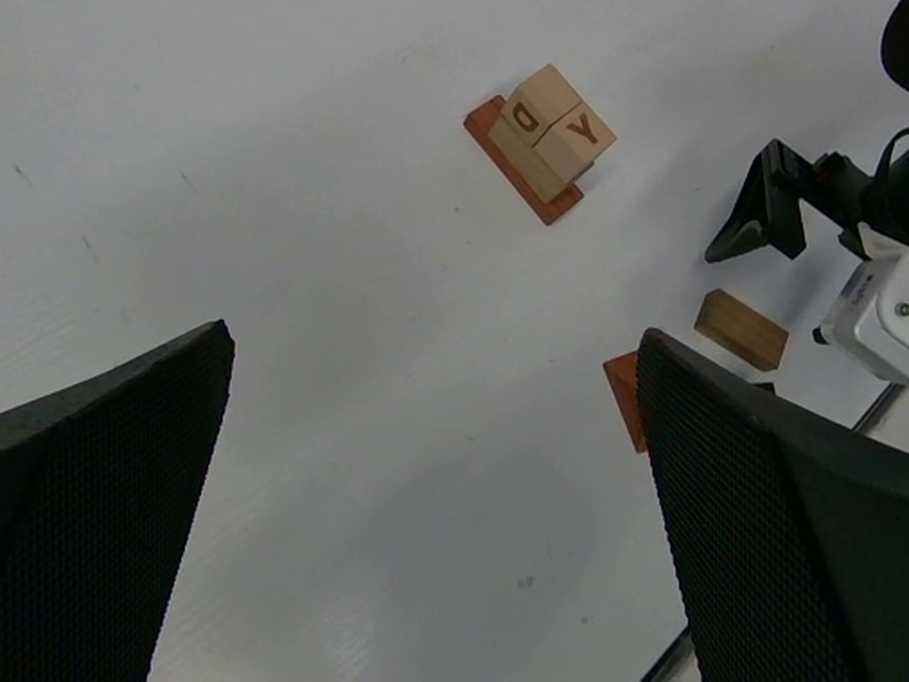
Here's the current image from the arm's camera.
Q: What advance is still needed to bring the fingertips level with the tan block near x=581, y=135? Use inches.
A: ~9.0 inches.
Q: What's the left-right separation from the fingertips to the tan block near x=581, y=135? Use inches.
A: Right 2.9 inches.
